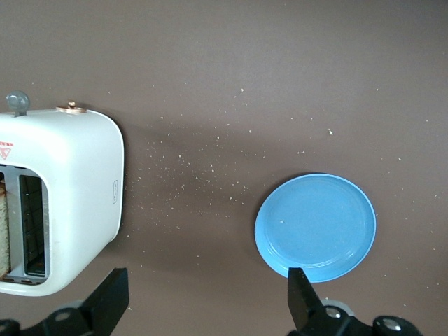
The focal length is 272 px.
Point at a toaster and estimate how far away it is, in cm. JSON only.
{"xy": [59, 199], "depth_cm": 29.7}
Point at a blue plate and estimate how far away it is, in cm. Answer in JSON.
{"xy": [315, 226], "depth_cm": 46.3}
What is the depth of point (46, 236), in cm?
31.1
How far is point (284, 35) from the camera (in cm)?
39.4
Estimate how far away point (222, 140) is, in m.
0.437
